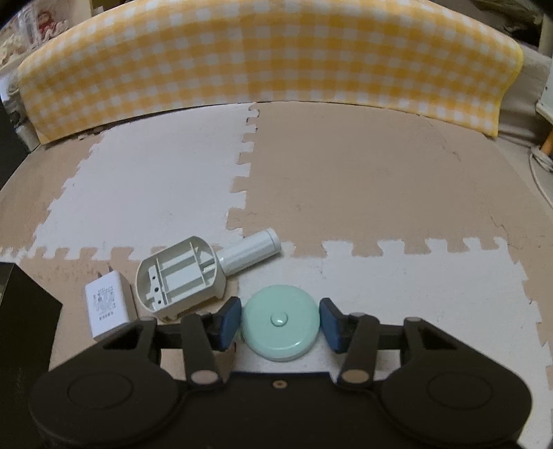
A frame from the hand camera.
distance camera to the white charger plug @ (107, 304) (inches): 5.9
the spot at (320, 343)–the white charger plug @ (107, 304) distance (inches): 5.9
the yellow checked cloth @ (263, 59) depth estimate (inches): 12.1
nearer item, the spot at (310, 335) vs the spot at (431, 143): spot at (310, 335)
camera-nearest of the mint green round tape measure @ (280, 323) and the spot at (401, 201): mint green round tape measure @ (280, 323)
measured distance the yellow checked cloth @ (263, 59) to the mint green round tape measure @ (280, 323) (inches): 13.9
